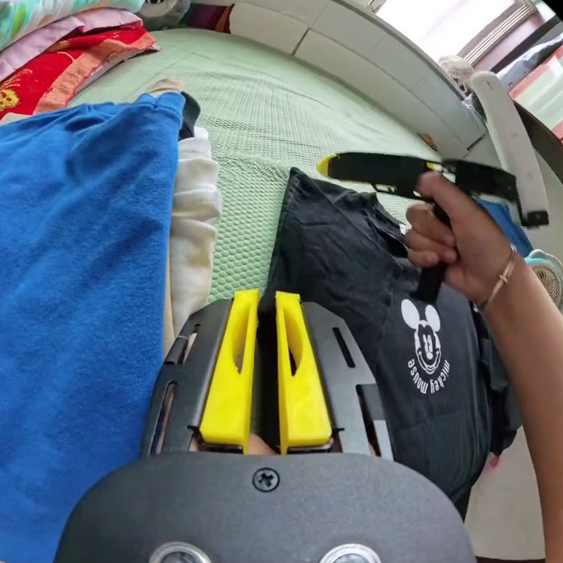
what depth is the spot at 368,302 at
Round it.
31 centimetres

Which has the lower depth value, the spot at 217,412 or the spot at 264,115?
the spot at 217,412

Is the spot at 344,226 farther from the camera than the spot at 443,141, or is it the other way around?
the spot at 443,141

Can you tell how far the spot at 253,165 is from the camera? Round it.
31 centimetres

How far away from the viewer does the spot at 243,141 sit? Round it.
34 centimetres

I want to know how far the spot at 253,165 is from the spot at 217,412. Round it.
33 centimetres

